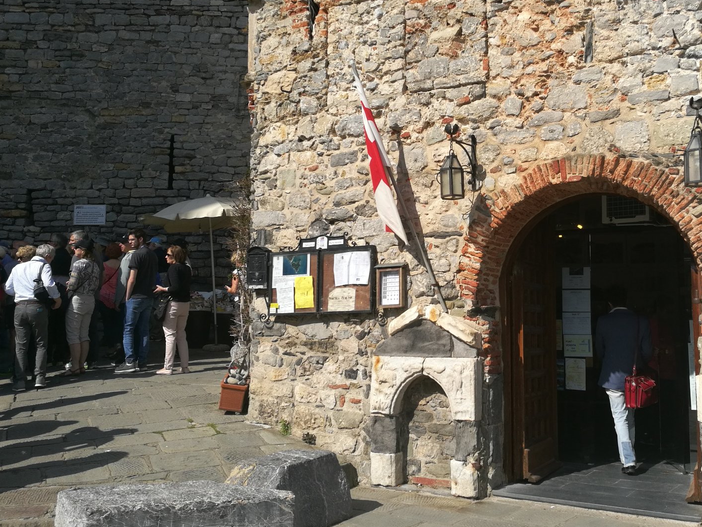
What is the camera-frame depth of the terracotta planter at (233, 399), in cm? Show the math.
Edge pixels: (234, 384), (231, 412)
Physical size across the view ≈ 25.6 cm
Size in the image = √((234 − 231)² + (412 − 384)²) = 28 px
Focal length ≈ 790 px
Depth = focal length × physical size / size in the image = 790 × 25.6 / 28 = 722.3 cm
